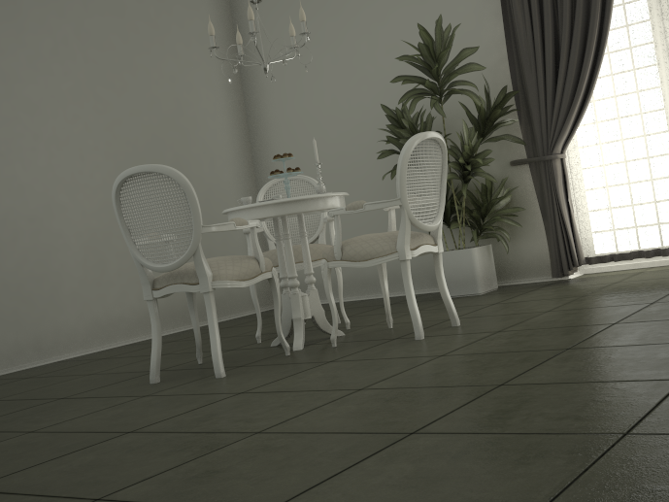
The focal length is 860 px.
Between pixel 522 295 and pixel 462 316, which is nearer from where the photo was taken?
pixel 462 316

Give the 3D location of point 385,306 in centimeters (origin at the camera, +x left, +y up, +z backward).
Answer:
(-30, -32, -505)

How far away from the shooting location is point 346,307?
7.14m

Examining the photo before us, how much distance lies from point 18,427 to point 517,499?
2559mm

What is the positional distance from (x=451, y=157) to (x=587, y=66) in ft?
4.79

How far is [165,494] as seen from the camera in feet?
7.33

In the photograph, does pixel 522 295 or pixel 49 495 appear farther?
pixel 522 295

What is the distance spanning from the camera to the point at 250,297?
807 cm

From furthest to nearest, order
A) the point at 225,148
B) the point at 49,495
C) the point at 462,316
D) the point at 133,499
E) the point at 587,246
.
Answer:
the point at 225,148, the point at 587,246, the point at 462,316, the point at 49,495, the point at 133,499

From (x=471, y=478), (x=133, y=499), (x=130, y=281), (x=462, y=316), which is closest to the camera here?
(x=471, y=478)

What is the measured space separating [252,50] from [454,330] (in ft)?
14.9

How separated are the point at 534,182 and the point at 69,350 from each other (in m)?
3.68

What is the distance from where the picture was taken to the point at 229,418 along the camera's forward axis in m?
3.12

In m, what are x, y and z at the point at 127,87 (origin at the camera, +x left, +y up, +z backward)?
(1.71, 1.36, -7.18)

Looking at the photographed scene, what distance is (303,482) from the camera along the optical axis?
213cm

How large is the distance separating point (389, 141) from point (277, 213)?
6.99ft

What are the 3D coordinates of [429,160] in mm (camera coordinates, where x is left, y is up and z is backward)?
(-507, 481, -4524)

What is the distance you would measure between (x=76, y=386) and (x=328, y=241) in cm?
350

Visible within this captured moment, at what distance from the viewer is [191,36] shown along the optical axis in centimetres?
783

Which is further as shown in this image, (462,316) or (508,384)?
(462,316)

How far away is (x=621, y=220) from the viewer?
615cm

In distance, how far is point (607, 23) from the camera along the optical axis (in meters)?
5.90

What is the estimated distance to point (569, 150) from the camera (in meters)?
6.37
